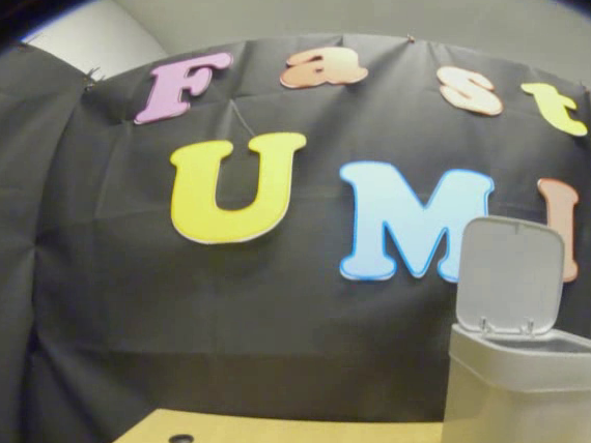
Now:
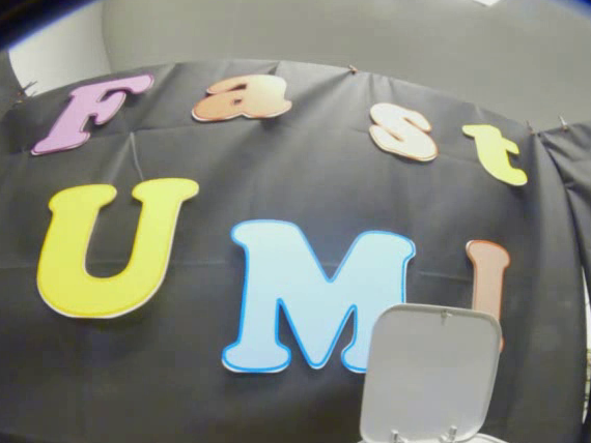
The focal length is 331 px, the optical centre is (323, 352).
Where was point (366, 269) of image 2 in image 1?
[454, 199]
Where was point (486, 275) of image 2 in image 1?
[558, 208]
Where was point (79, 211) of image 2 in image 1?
[202, 162]
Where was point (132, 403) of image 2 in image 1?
[259, 307]
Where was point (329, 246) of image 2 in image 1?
[421, 182]
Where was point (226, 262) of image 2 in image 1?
[336, 196]
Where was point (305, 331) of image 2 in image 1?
[407, 247]
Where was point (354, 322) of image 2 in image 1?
[446, 241]
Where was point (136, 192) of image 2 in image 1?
[251, 144]
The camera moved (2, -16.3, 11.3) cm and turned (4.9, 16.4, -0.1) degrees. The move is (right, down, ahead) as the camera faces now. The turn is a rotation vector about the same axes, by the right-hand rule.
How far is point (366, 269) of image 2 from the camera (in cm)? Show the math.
Match in image 1: (454, 199)
Lens distortion: too large to triangulate
Depth by eye ≈ 66.3 cm
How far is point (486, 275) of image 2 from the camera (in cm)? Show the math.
Match in image 1: (558, 208)
Lens distortion: too large to triangulate
Depth by eye ≈ 70.0 cm
